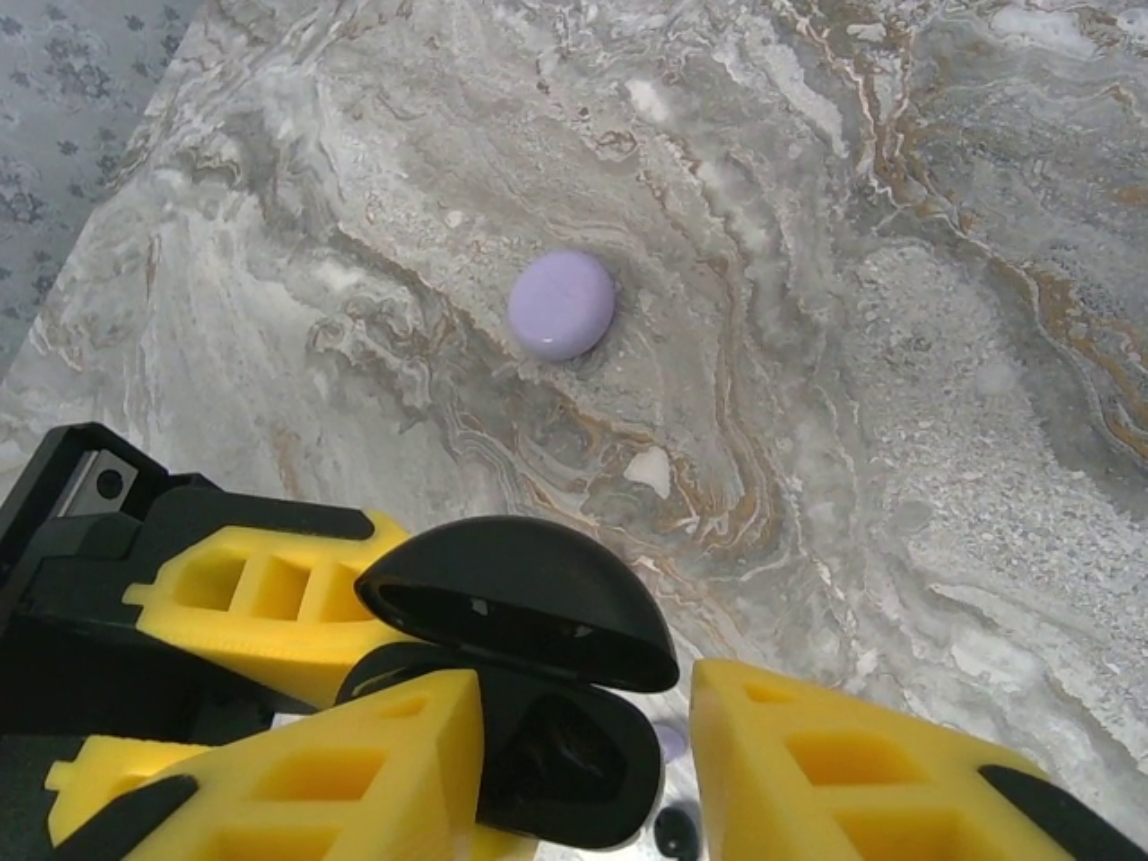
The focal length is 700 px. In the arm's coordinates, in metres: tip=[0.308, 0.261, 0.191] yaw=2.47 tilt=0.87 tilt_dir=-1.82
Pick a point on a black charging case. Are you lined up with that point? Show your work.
Black charging case: at (524, 601)
Where the gripper would land if it went straight down: (600, 695)
Offset right in the picture: about -0.003 m
Offset up in the picture: about 0.012 m
Picture right, in the arm's axes = (cos(yaw), sin(yaw)) = (cos(2.47), sin(2.47)) = (-0.783, 0.622)
Picture up, in the arm's axes = (-sin(yaw), cos(yaw)) = (-0.622, -0.783)
Move = offset right * picture right + offset up * picture up = -0.003 * (-0.783, 0.622) + 0.012 * (-0.622, -0.783) = (-0.005, -0.011) m
Goal = tip + move = (0.308, 0.261) + (-0.005, -0.011) = (0.303, 0.250) m
Distance to move = sqrt((-0.005)^2 + (-0.011)^2) = 0.012 m
Lined up (within 0.02 m)? 0.012 < 0.02, so yes
